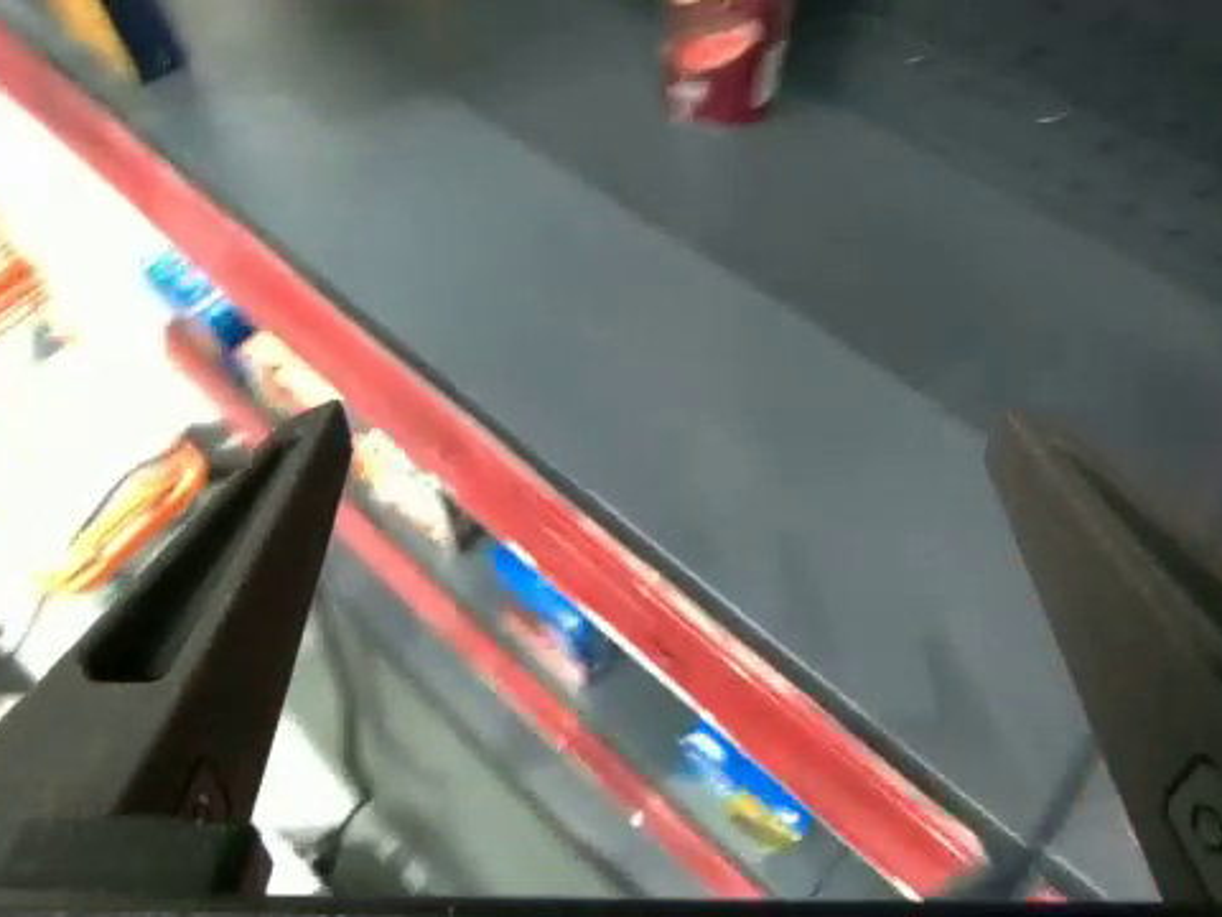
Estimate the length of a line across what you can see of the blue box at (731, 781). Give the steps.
Physical span ≈ 10.0 cm
Endpoints: (682, 737), (798, 841)
Span in the image = √((798 − 682)² + (841 − 737)²) = 156 px
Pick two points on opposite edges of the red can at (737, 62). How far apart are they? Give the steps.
Physical span ≈ 6.2 cm
Endpoints: (665, 62), (782, 62)
Span in the image = 782 − 665 = 117 px
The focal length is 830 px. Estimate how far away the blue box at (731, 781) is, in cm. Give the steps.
Distance = focal length × physical span ÷ span in the image = 830 × 10.0 ÷ 156 = 53.2 cm
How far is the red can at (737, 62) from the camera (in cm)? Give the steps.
Distance = focal length × physical span ÷ span in the image = 830 × 6.2 ÷ 117 = 44.0 cm
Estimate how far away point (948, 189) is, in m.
0.423
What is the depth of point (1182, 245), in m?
0.399
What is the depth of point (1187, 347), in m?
0.369
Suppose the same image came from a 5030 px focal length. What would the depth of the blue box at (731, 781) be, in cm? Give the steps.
Distance = focal length × physical span ÷ span in the image = 5030 × 10.0 ÷ 156 = 322.4 cm
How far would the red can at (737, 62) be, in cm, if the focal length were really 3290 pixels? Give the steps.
Distance = focal length × physical span ÷ span in the image = 3290 × 6.2 ÷ 117 = 174.3 cm
